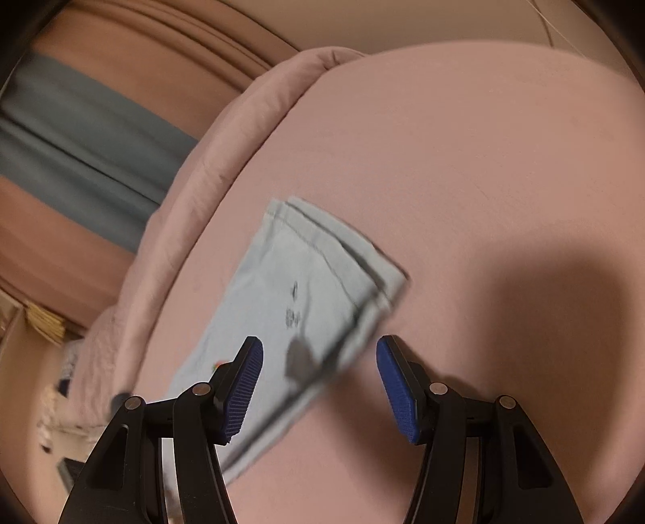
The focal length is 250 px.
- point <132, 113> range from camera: 0.855 m
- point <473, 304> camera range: 0.111 m
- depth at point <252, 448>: 0.170 m
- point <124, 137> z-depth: 0.905 m
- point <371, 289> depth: 0.151 m
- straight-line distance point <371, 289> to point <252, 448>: 0.164 m
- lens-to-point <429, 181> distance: 0.158 m
